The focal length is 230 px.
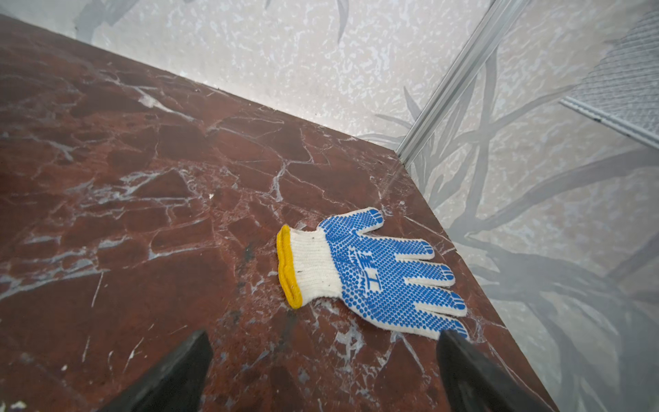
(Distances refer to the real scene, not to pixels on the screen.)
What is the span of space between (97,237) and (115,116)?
15.4 centimetres

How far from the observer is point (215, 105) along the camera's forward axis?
34.6cm

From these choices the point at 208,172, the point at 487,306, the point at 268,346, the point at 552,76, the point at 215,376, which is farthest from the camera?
the point at 552,76

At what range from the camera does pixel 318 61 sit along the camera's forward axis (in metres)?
0.419

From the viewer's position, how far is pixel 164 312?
0.151 metres

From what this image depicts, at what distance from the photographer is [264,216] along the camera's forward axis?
9.47 inches

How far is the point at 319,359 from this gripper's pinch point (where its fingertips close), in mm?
92

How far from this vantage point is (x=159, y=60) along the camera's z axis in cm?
37.7

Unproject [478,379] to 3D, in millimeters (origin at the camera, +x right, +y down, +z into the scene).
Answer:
(47, 49, 70)

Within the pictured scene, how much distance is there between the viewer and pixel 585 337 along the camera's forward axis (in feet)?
0.863

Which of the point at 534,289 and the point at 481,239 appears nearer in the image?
the point at 534,289

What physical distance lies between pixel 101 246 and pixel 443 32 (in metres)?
0.556

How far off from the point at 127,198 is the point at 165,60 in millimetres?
300

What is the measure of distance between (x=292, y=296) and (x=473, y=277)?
0.263m

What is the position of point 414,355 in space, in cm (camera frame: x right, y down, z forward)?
(8.1, 12.1, 20.2)

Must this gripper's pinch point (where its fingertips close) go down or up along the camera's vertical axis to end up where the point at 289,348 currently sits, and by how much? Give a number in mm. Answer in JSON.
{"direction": "down", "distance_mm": 44}

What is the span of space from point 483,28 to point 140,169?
1.825 feet

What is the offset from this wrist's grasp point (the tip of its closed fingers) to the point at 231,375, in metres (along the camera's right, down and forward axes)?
(-0.054, 0.046, 0.048)

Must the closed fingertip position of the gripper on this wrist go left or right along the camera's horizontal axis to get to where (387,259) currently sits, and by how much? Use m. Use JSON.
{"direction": "right", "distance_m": 0.075}

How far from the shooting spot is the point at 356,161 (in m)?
0.408

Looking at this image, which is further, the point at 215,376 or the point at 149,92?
the point at 149,92

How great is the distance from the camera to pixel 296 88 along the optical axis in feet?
1.451

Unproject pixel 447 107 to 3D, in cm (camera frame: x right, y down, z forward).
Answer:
(25.8, -19.0, 47.6)

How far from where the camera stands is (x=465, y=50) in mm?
432

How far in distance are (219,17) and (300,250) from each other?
0.368 meters

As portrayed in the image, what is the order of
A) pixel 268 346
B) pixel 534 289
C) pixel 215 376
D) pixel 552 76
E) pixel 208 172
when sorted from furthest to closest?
pixel 552 76 > pixel 534 289 > pixel 208 172 > pixel 268 346 > pixel 215 376
